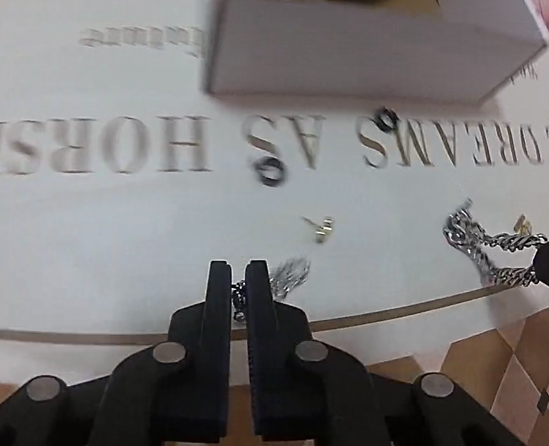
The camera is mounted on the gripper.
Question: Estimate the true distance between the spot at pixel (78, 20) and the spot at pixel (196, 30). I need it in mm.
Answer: 68 mm

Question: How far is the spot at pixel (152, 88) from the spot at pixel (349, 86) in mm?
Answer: 100 mm

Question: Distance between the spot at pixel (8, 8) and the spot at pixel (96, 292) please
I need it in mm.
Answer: 171 mm

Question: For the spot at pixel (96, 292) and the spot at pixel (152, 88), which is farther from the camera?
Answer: The spot at pixel (152, 88)

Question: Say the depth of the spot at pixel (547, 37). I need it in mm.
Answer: 168 mm

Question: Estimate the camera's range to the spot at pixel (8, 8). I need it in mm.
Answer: 173 mm

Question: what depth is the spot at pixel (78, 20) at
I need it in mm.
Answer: 183 mm

